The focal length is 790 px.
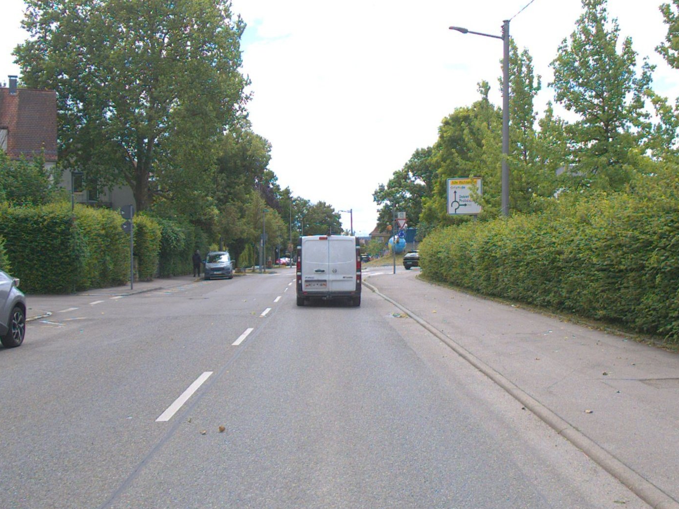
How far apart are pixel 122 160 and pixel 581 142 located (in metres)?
41.4

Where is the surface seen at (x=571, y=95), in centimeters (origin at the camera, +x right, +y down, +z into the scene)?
(620, -406, 2113)

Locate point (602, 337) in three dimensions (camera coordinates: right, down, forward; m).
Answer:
(4.22, 1.27, 12.68)

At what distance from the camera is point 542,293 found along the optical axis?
62.8 ft

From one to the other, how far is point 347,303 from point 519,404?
14556mm

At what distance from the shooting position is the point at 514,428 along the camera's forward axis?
22.7 feet

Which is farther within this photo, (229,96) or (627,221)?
(229,96)

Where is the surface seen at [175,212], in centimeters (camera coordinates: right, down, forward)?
(-1121, -273, 5458)

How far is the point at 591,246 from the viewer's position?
15468 mm

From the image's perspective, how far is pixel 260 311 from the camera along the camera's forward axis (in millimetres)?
19616

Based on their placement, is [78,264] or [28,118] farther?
[28,118]

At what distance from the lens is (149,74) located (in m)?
55.2

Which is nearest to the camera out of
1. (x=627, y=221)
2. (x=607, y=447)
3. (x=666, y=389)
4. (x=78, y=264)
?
(x=607, y=447)

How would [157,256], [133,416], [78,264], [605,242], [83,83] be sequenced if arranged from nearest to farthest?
[133,416]
[605,242]
[78,264]
[157,256]
[83,83]

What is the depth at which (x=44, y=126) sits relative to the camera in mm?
51538

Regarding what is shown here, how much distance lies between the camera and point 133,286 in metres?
33.5

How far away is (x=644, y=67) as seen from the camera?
2145 cm

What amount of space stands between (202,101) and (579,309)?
141 ft

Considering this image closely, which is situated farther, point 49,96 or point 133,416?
point 49,96

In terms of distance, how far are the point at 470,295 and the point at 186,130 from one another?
122 ft

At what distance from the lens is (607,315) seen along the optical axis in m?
15.5

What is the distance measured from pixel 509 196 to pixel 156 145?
3825 cm

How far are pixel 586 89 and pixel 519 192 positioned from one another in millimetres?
9196
